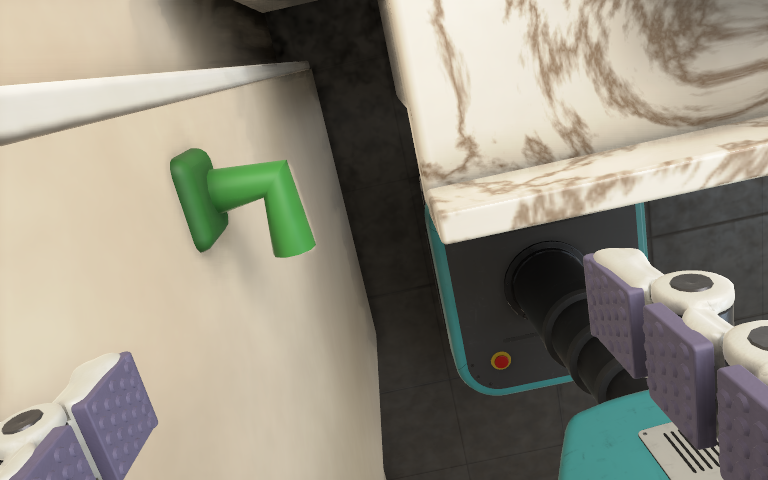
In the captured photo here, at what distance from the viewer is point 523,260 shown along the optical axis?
125.6 centimetres

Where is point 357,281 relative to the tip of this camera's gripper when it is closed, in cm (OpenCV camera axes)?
(-5.8, 7.3, 120.8)

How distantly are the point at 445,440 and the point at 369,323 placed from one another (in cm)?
51.3

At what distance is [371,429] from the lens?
101.0cm

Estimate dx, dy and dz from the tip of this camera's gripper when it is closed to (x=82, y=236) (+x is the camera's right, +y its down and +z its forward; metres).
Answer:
(-0.113, -0.027, 0.076)

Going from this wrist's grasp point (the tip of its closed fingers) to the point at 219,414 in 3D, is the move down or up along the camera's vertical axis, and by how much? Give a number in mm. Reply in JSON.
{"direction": "down", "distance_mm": 74}

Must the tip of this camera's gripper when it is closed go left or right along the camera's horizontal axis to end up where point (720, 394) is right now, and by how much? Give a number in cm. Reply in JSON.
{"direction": "right", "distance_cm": 5.8}

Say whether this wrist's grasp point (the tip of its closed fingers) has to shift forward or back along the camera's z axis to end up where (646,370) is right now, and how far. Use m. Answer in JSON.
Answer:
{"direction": "back", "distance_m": 0.022}

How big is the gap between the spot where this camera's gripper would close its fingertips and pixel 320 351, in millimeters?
548

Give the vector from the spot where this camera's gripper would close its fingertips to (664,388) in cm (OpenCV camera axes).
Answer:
(6.0, 0.3, -3.7)

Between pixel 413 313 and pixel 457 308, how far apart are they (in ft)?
0.921

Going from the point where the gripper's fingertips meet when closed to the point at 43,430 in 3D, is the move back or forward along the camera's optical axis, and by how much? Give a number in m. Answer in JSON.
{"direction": "back", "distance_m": 0.032}

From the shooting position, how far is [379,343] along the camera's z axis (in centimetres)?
158.5

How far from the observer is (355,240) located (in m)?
1.490

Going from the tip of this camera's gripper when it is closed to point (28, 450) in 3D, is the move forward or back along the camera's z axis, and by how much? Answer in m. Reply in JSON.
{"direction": "back", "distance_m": 0.038}

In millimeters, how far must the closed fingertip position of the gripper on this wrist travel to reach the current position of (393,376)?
1516

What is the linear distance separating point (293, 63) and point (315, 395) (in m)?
0.672

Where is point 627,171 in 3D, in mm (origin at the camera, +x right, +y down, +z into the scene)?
(199, -56, 465)

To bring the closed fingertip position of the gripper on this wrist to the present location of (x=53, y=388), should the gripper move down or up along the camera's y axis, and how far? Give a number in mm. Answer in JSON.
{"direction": "down", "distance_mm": 23}

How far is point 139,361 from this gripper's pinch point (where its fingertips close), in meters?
0.144
